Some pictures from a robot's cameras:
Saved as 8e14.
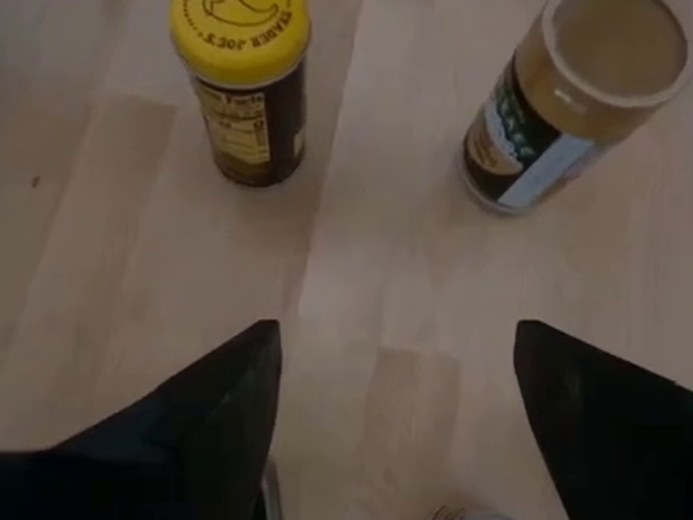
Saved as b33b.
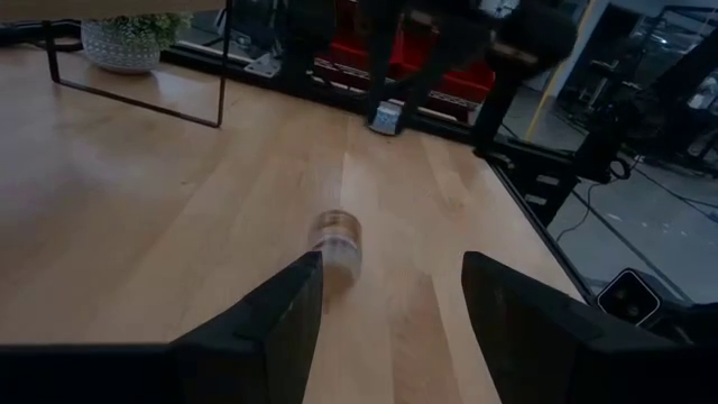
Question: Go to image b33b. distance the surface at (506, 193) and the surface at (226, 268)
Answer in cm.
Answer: 41.5 cm

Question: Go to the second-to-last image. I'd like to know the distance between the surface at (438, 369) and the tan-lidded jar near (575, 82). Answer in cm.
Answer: 14.6 cm

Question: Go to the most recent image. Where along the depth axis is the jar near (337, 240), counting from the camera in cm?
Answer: 25.1 cm

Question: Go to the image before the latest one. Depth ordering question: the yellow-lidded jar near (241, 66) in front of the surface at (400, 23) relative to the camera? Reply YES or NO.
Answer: YES

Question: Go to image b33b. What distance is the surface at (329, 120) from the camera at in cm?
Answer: 58.2 cm

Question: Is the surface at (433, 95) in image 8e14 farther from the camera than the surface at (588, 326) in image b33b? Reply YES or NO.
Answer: YES

